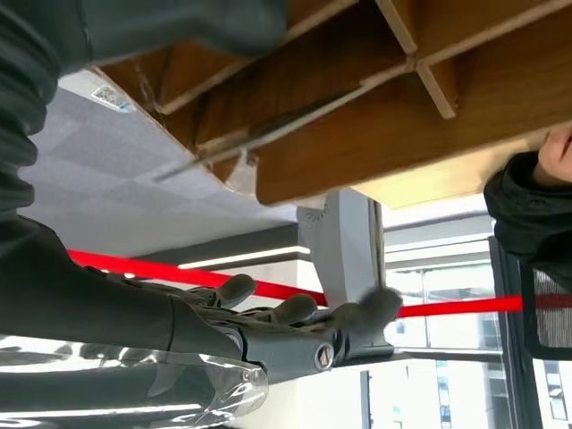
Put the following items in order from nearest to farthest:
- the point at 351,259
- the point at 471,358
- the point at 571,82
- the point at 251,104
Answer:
the point at 571,82 < the point at 251,104 < the point at 351,259 < the point at 471,358

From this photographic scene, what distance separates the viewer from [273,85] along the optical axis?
0.155 meters

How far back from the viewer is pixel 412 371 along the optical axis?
140.00 inches

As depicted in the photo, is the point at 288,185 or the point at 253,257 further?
the point at 253,257

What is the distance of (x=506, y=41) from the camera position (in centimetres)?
13.1

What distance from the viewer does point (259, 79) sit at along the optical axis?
16.1 cm

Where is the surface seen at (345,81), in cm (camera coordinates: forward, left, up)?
(13.2, -2.1, 4.6)

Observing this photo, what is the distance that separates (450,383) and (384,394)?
25.27 inches

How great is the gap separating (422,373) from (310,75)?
3.892 meters

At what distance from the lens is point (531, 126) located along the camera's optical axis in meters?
0.118

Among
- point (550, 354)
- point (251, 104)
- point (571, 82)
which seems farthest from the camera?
point (550, 354)

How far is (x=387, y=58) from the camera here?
4.90 inches

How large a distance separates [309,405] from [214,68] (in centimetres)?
321.2

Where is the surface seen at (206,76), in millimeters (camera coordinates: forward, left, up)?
(147, 30, 52)

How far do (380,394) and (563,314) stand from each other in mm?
3190

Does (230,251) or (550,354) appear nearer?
(550,354)

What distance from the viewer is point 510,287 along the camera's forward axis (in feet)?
10.228

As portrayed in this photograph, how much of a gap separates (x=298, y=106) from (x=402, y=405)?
399.6 centimetres

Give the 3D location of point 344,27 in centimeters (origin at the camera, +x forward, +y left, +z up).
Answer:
(14.2, -2.2, 6.9)

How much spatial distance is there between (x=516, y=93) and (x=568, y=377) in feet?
11.502

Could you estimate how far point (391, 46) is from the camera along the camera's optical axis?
0.125 metres

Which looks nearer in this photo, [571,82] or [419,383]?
[571,82]

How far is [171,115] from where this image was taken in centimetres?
17.2
